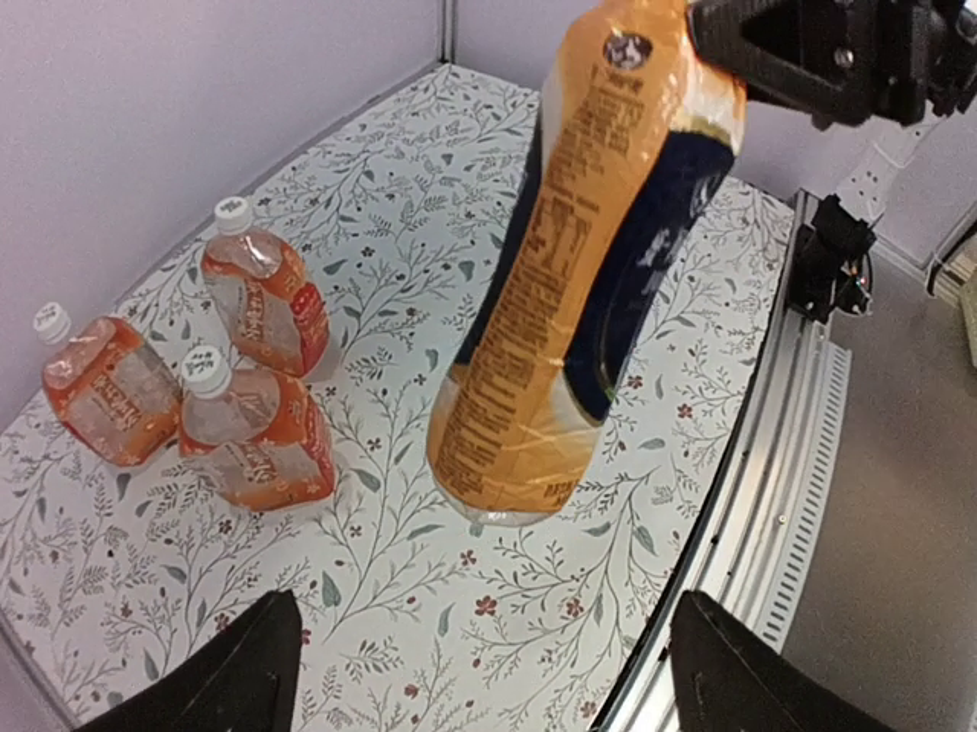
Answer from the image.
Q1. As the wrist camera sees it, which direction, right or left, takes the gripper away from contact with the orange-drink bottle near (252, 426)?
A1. right

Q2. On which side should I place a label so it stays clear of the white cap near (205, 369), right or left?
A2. right

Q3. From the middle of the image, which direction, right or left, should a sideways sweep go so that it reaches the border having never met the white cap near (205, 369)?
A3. right

